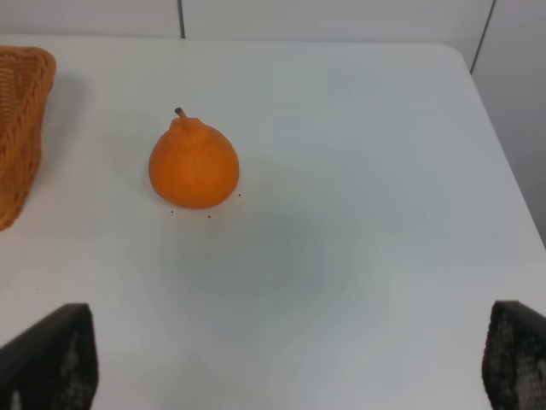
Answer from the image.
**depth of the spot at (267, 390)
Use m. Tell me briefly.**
0.367 metres.

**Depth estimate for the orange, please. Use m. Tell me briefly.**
Estimated at 0.434 metres.

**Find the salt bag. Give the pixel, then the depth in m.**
There isn't a salt bag in this view.

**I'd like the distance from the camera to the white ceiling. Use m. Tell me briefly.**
I can't spot any white ceiling.

